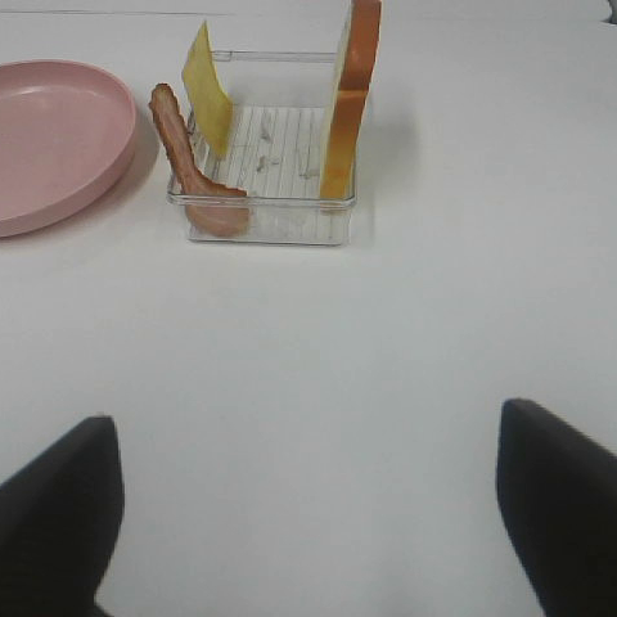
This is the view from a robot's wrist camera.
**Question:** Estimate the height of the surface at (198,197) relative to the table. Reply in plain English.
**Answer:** Its height is 4.6 centimeters.

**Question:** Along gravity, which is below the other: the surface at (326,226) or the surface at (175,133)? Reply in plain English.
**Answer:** It's the surface at (326,226).

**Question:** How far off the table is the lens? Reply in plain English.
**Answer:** It's 34.9 centimeters up.

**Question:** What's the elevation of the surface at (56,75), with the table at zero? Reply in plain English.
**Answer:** Its height is 2.1 centimeters.

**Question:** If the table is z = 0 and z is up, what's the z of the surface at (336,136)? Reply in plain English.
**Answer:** Its height is 7.3 centimeters.

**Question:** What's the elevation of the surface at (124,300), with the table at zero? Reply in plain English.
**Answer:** Its height is 0.0 centimeters.

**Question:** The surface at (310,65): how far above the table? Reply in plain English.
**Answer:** It's 3.9 centimeters up.

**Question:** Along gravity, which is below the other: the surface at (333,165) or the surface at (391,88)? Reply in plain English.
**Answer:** The surface at (391,88) is lower.

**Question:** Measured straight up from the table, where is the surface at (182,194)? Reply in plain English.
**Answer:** Its height is 4.4 centimeters.

